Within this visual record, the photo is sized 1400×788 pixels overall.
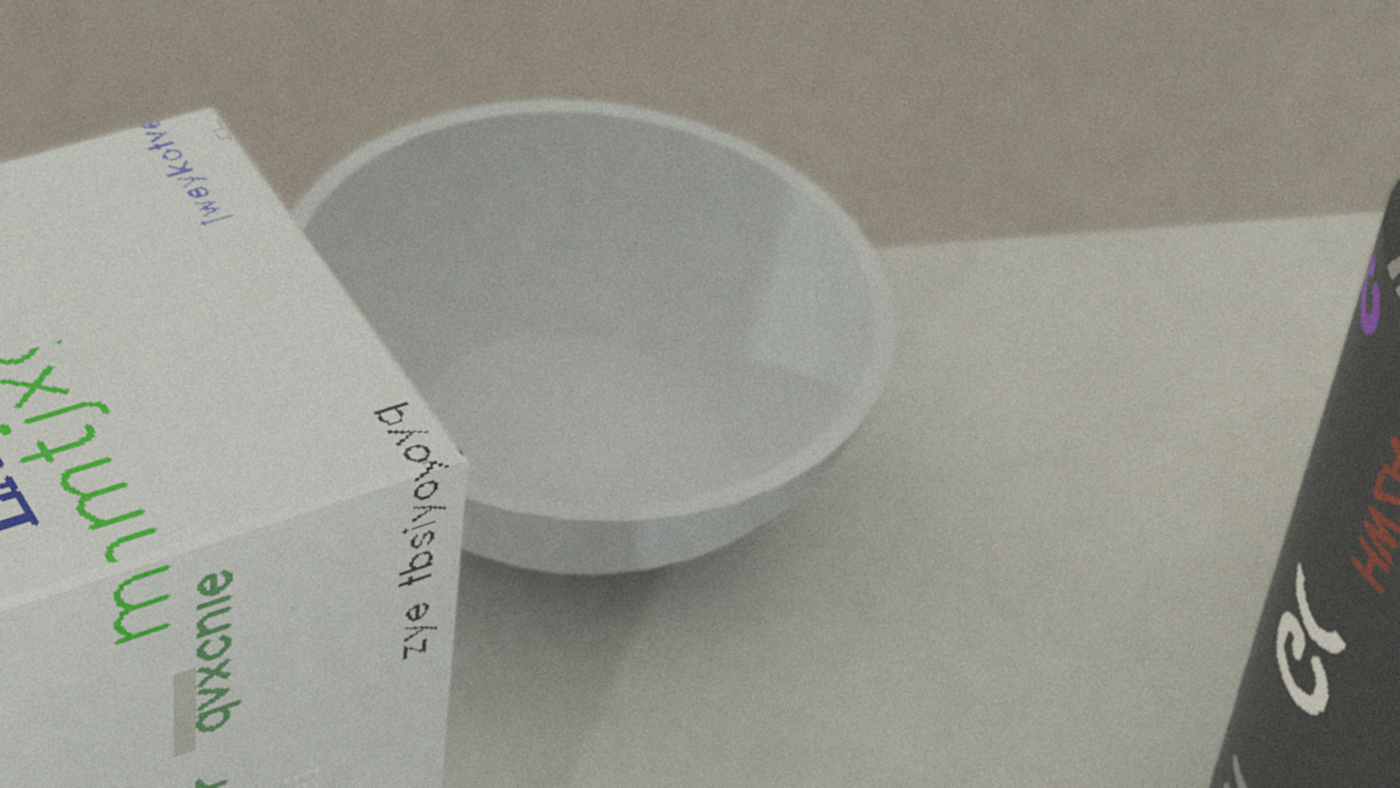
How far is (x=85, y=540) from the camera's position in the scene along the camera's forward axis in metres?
0.352

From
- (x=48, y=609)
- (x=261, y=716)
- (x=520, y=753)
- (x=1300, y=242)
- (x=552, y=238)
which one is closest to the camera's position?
(x=48, y=609)

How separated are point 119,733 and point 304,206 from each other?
0.557 ft

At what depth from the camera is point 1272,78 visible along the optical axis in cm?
99.2

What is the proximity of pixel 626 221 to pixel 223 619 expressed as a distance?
0.656 feet

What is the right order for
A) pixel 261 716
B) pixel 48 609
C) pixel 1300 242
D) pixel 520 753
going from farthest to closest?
1. pixel 1300 242
2. pixel 520 753
3. pixel 261 716
4. pixel 48 609

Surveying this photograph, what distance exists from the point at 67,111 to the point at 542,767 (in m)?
0.454

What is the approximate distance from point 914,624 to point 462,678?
68mm

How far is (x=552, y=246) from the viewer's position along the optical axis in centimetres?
55.4

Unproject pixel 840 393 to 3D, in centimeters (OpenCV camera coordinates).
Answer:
(2.1, 0.0, 52.2)

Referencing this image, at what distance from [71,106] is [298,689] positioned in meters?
0.551

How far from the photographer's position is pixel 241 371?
0.372 metres

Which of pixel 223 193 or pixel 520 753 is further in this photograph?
pixel 520 753

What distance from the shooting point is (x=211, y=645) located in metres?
0.365

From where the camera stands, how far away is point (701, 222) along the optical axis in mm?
551

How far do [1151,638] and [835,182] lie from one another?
1.541 feet

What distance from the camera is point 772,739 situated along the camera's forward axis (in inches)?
19.74

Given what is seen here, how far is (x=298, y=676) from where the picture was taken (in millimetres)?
376

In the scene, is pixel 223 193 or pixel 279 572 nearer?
pixel 279 572

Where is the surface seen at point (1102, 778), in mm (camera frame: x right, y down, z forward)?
(57, 54, 502)

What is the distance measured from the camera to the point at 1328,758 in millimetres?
419

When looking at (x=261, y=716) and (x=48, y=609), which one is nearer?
(x=48, y=609)

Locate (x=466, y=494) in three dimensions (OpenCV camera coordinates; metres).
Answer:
(-0.032, 0.014, 0.484)
